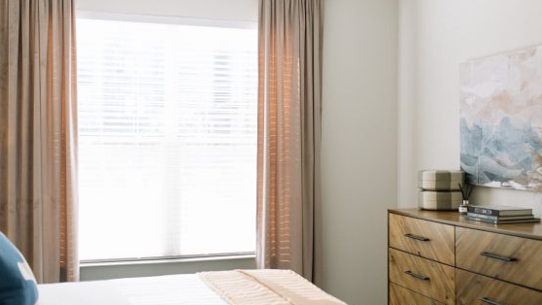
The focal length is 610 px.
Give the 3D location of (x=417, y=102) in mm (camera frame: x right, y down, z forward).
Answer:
(1048, -359, 4369)

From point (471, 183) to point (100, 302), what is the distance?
2269 mm

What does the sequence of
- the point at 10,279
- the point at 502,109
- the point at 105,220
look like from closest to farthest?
the point at 10,279 → the point at 502,109 → the point at 105,220

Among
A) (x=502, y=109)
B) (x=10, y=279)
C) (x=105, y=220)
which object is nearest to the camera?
(x=10, y=279)

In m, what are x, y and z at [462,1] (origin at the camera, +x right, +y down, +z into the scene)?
(1.21, -0.95, 3.84)

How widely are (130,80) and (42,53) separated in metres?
0.58

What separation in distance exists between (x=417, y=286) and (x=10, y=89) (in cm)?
267

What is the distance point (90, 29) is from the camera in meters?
4.04

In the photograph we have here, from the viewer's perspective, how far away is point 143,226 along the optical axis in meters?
4.13

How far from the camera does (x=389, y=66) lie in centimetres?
461

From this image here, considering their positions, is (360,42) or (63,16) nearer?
(63,16)

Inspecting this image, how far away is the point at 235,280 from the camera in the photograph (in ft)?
9.50

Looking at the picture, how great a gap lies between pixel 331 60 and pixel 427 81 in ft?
2.33

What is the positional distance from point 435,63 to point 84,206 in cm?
252

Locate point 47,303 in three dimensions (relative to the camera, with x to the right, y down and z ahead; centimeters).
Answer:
(-90, 61, 248)

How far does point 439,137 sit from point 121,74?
2164 millimetres

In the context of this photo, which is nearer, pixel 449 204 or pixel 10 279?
pixel 10 279

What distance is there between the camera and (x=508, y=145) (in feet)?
11.0

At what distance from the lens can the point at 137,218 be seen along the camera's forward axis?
13.5ft

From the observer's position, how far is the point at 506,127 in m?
3.36

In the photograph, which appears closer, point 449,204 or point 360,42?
point 449,204

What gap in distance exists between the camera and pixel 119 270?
4084 millimetres

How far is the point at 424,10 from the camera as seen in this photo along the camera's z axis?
14.0 feet
